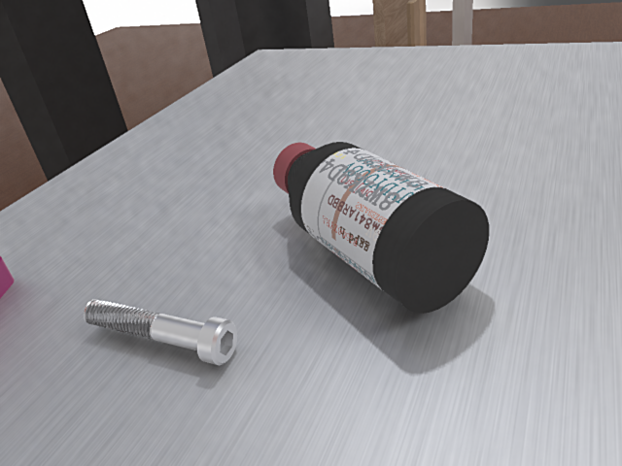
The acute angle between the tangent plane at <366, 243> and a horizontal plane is 69°.
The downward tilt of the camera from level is 33°.
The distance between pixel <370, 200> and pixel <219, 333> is 82 mm.
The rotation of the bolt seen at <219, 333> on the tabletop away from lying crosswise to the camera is 23°.
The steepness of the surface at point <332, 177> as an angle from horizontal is 32°.
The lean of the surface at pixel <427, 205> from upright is 80°.
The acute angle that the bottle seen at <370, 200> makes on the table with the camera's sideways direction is 57°.
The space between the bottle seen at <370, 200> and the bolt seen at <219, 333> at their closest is 57 mm.
